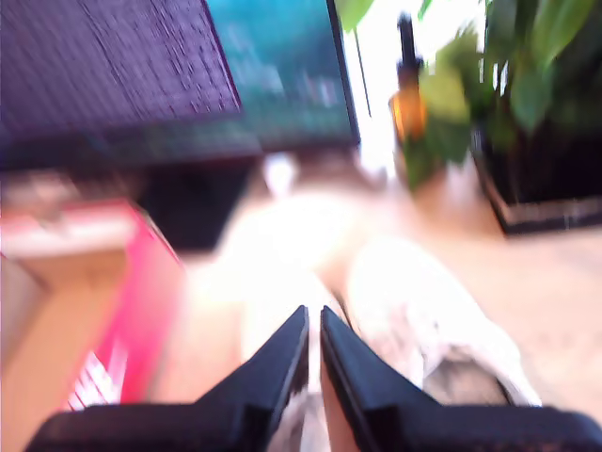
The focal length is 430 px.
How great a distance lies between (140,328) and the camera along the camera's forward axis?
394mm

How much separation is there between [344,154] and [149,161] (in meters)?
0.213

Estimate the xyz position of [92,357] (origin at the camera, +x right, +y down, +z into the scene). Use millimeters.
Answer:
(-174, 107, 350)

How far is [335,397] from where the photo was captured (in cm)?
9.8

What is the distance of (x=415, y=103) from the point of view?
43.5 cm

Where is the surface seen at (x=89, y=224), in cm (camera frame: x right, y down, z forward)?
(-22.7, -0.2, 45.1)

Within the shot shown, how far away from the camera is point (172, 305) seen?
0.449m

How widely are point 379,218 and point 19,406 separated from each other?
1.397ft

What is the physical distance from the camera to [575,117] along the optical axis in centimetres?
35.0

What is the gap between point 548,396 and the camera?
1.037 ft

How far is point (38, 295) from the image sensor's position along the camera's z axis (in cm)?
52.7

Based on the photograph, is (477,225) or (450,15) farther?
(477,225)

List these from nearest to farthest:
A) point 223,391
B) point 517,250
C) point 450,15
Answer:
point 223,391 < point 450,15 < point 517,250

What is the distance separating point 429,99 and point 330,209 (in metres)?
0.204

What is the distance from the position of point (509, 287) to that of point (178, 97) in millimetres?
351

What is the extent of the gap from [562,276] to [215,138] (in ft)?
1.131

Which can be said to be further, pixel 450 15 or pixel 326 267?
pixel 326 267

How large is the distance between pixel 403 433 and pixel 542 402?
0.322 m

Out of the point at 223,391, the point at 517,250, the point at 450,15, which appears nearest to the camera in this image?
the point at 223,391

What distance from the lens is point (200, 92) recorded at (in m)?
0.394

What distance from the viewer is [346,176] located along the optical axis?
565 millimetres

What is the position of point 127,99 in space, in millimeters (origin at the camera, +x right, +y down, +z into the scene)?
(-174, -123, 417)

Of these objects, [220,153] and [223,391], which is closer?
[223,391]
